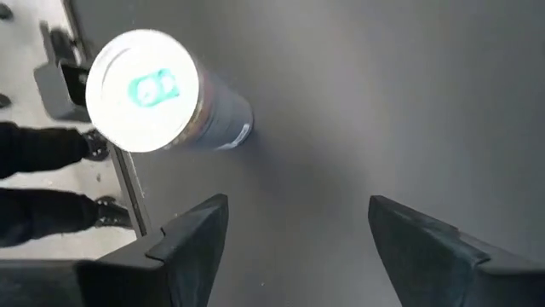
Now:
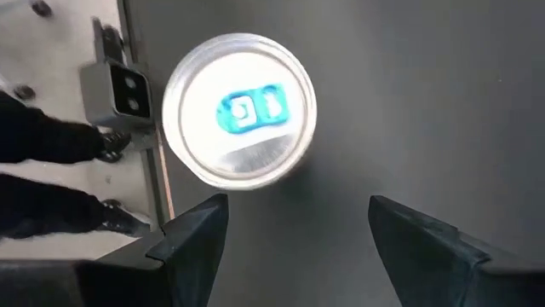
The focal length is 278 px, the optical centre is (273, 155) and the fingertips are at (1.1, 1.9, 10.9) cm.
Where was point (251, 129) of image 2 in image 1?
[154, 103]
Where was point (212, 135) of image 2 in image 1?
[128, 112]
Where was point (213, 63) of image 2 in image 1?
[120, 57]
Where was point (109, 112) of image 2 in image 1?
[68, 109]
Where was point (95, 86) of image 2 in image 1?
[52, 86]
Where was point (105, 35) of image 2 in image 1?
[53, 37]
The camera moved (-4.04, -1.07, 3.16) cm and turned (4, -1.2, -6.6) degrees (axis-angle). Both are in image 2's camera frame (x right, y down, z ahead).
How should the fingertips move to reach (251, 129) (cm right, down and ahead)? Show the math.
In image 1: (154, 103)
Lens distortion: small
Corrected for the turn = (154, 103) rotated by (-4, 1.2, 6.6) degrees = (168, 111)
Parallax in x = 168 - 251 = -83 px
Pixels from centre = 168 - 273 = -105 px
Depth = (focal length * move right - pixels from centre * move ahead) / parallax = (278 * (-4.04) - (-105) * 3.16) / (-83) = (-1123.12 - (-331.8)) / (-83) = -791.32 / (-83) = 9.5 cm
Right of the camera = (x - centre x) * depth / focal length = (251 - 273) * 9.5 / 278 = -0.8 cm
Down from the camera = (y - centre y) * depth / focal length = (129 - 155) * 9.5 / 278 = -0.9 cm
From the fingertips = (right, down, depth) - fingertips = (-0.8, -0.9, 9.5) - (1.1, 1.9, 10.9) = (-1.9, -2.8, -1.4) cm
Between the fingers? no
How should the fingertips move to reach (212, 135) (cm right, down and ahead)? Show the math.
In image 1: (128, 112)
Lens distortion: small
Corrected for the turn = (128, 112) rotated by (-4, 1.2, 6.6) degrees = (141, 116)
Parallax in x = 141 - 212 = -71 px
Pixels from centre = 141 - 273 = -132 px
Depth = (focal length * move right - pixels from centre * move ahead) / parallax = (278 * (-4.04) - (-132) * 3.16) / (-71) = (-1123.12 - (-417.12)) / (-71) = -706 / (-71) = 9.9 cm
Right of the camera = (x - centre x) * depth / focal length = (212 - 273) * 9.9 / 278 = -2.2 cm
Down from the camera = (y - centre y) * depth / focal length = (135 - 155) * 9.9 / 278 = -0.7 cm
From the fingertips = (right, down, depth) - fingertips = (-2.2, -0.7, 9.9) - (1.1, 1.9, 10.9) = (-3.3, -2.6, -1.0) cm
Between the fingers? no
